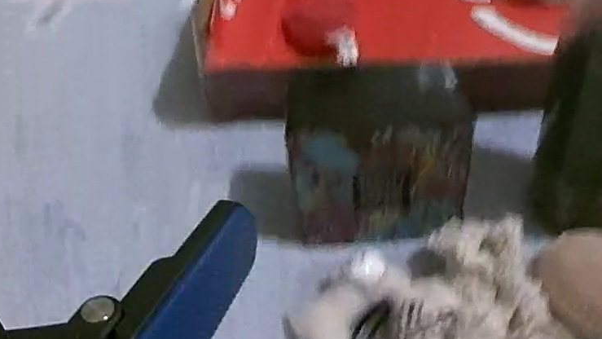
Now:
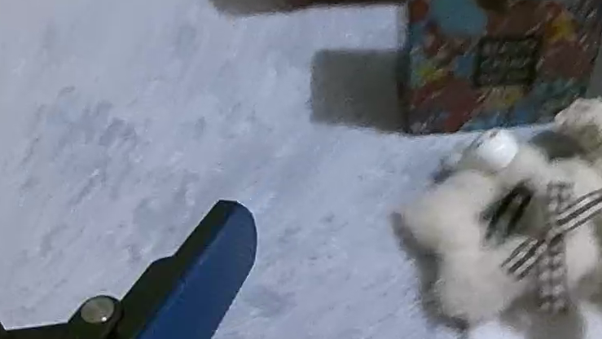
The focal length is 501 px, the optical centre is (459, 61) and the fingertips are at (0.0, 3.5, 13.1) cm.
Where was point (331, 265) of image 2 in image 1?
out of view
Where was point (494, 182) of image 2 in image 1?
[363, 297]
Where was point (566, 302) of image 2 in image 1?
out of view
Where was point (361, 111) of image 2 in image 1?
[268, 220]
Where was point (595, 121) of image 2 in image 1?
[457, 244]
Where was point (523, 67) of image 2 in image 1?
[397, 194]
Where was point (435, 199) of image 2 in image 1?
[314, 307]
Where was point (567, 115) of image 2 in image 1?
[438, 234]
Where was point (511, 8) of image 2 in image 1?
[376, 151]
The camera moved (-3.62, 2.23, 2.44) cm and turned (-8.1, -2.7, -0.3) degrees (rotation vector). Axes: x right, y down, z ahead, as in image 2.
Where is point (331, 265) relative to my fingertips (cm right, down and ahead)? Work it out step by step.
Same point in image 1: out of view, so can't triangulate
Depth ~ 13.0 cm
Right of the camera ~ -3.6 cm
Down from the camera ~ 5.8 cm
From the fingertips = (right, down, depth) - fingertips = (-3.6, 5.8, 13.0) - (0.0, 3.5, 13.1) = (-3.6, 2.3, -0.1) cm
If I closed now, would that point be between the fingertips? no
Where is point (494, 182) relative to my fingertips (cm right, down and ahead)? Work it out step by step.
Same point in image 1: (363, 297)
Lens distortion: too large to triangulate
Depth ~ 14.3 cm
Right of the camera = (x - centre x) * depth / focal length = (494 - 459) * 14.3 / 501 = 1.0 cm
Down from the camera = (y - centre y) * depth / focal length = (182 - 61) * 14.3 / 501 = 3.5 cm
From the fingertips = (right, down, depth) - fingertips = (1.0, 3.5, 14.3) - (0.0, 3.5, 13.1) = (1.0, 0.0, 1.2) cm
If I closed now, would that point be between the fingertips? maybe
